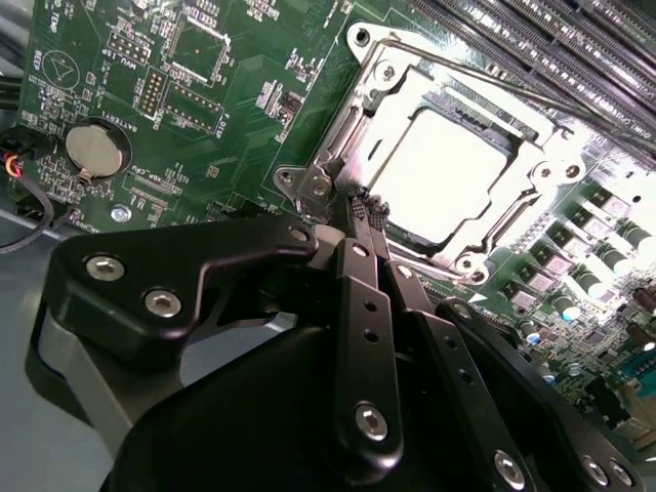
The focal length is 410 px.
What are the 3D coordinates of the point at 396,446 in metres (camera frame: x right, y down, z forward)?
(0.011, 0.031, 0.062)

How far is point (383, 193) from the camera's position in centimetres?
15.1

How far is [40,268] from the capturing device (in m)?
0.148

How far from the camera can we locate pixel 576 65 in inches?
5.22

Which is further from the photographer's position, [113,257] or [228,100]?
[228,100]

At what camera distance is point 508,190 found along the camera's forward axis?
0.151 metres

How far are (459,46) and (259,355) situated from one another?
0.115 m

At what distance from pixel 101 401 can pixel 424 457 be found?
5.5cm

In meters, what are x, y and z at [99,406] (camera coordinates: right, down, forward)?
(-0.038, 0.027, 0.067)

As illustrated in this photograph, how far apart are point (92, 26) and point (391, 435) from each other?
0.487 ft

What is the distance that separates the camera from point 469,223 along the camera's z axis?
158 millimetres

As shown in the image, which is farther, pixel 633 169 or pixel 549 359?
pixel 549 359

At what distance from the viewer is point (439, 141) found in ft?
0.462

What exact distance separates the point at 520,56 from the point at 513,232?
2.60 inches

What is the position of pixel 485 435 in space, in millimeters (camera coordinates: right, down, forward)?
(28, 33, 70)

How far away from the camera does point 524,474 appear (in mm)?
66

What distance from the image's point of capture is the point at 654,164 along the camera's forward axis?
0.146 m

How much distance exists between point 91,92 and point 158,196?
0.043 metres

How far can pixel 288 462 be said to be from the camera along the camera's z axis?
60 mm

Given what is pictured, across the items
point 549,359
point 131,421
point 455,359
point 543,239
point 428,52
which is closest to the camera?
point 131,421

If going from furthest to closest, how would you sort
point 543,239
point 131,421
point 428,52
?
1. point 543,239
2. point 428,52
3. point 131,421

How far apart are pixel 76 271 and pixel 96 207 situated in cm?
11.0

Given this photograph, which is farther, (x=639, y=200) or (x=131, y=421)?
(x=639, y=200)
